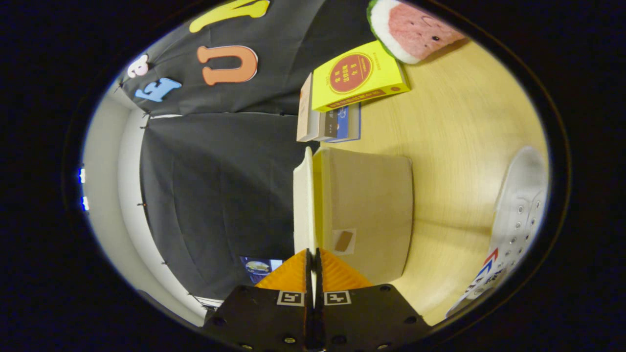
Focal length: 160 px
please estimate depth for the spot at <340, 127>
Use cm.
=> 41.6 centimeters
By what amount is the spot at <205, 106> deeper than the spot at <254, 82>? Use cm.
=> 14.7 centimeters
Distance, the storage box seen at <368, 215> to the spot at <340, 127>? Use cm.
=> 31.4 centimeters
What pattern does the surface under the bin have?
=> Light wood grain
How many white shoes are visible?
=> There is one white shoe.
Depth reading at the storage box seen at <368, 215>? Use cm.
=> 19.5 centimeters
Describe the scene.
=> A gripper with orange fingertips is up against a pale, open bin on a light wooden surface. Nearby are a yellow box, some books or boxes, a watermelon-slice cushion and a white shoe. Colourful letters are fixed to dark fabric in the background.
